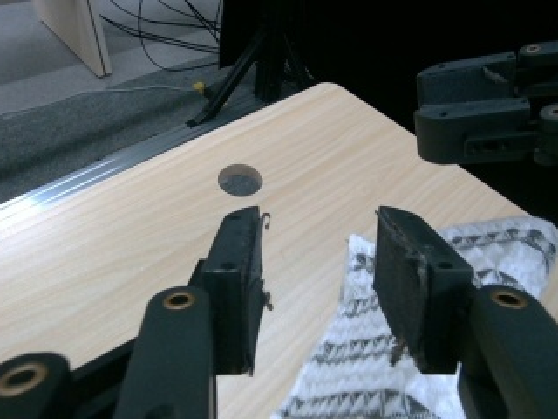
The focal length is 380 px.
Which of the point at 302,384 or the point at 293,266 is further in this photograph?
the point at 293,266

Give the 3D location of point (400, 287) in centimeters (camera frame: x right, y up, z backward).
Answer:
(2.8, -1.8, -8.5)

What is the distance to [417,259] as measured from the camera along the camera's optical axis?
0.076 metres

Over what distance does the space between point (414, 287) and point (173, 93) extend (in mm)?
1589

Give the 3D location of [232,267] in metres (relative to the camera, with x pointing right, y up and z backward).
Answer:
(-0.009, -0.012, -0.075)

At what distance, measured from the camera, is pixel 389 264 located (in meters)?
0.093

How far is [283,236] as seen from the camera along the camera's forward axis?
385 millimetres

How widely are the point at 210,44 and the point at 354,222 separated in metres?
1.632

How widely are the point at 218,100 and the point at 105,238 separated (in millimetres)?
1125

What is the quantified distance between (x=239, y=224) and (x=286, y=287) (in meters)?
0.263

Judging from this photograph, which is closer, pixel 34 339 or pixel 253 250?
pixel 253 250

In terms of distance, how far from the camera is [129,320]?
12.34 inches

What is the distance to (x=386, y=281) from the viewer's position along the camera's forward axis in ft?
0.317

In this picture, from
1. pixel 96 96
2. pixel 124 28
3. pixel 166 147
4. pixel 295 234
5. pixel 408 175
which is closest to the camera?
pixel 295 234

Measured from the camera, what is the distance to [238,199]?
40.9 centimetres

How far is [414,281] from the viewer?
0.251 feet

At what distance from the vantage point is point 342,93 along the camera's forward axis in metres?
0.560

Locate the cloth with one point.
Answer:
(374,367)
